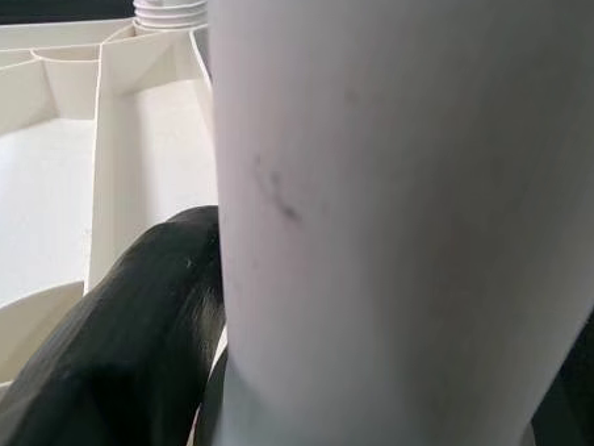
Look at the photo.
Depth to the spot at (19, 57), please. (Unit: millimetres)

It's about 324 mm away.

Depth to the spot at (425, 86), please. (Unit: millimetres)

It's about 45 mm away.

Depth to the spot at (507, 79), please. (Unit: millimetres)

It's about 43 mm away.

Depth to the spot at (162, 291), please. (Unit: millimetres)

It's about 64 mm away.

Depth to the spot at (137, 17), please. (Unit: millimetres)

It's about 365 mm away.

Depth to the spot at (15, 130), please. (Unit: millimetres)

It's about 334 mm away.

